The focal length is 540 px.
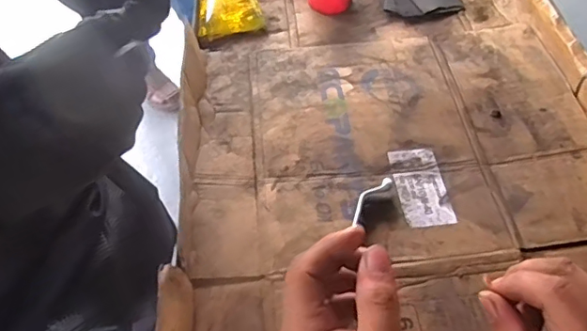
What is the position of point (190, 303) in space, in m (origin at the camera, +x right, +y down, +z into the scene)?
(-0.090, 0.119, 0.477)

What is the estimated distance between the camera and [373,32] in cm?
74.3

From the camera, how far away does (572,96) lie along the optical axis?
61.2 centimetres

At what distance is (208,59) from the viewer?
0.695m

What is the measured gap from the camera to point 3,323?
19.32 inches

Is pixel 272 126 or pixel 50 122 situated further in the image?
pixel 272 126

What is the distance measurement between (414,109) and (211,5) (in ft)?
1.095

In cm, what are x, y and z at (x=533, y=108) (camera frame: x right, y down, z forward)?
(27.7, -6.7, 61.4)

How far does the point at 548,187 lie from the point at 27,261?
512mm

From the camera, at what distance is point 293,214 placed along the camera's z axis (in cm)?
55.3

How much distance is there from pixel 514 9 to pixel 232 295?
21.53 inches

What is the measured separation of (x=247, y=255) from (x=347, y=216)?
0.108 m

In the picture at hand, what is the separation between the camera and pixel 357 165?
588mm

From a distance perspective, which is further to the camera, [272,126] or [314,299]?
[272,126]

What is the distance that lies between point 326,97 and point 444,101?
14.2 cm

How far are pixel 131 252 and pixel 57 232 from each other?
0.693 ft

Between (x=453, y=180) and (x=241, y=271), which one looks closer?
(x=241, y=271)

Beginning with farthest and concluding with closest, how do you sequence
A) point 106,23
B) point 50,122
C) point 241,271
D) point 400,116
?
point 400,116, point 241,271, point 106,23, point 50,122

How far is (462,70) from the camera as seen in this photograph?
66.1 cm

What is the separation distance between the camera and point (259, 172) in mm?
592

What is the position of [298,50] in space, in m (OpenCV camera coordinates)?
(0.006, -0.155, 0.709)

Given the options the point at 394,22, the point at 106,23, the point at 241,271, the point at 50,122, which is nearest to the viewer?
the point at 50,122

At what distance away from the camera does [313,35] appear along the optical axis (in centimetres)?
73.4
